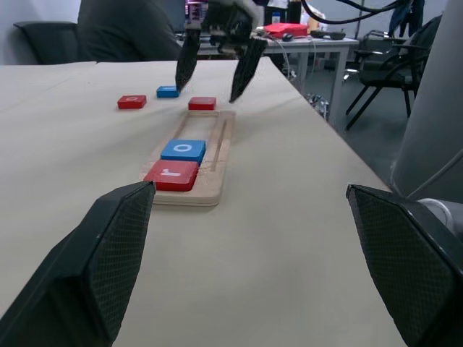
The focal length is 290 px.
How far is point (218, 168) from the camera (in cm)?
21.3
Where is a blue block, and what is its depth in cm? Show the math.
Pixel: (168, 92)
Edge pixels: (156, 91), (177, 91)
Apparent span = 177 − 156 = 21 px
Actual span ≈ 2.9 cm
Distance = focal length × actual span ÷ apparent span = 290 × 2.9 ÷ 21 = 40.0 cm
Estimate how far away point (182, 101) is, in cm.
37.4
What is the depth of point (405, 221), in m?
0.070
